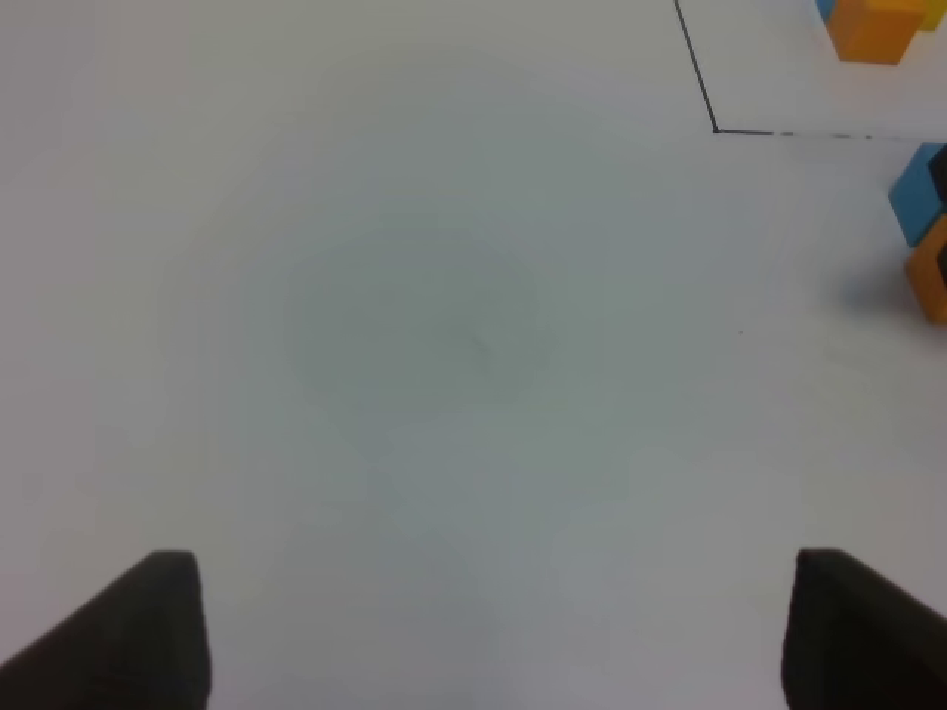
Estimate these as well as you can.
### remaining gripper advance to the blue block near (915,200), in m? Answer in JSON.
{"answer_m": 0.368}

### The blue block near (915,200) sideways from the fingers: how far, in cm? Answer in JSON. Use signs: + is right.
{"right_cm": 22.7}

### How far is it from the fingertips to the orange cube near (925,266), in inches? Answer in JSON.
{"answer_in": 16.0}

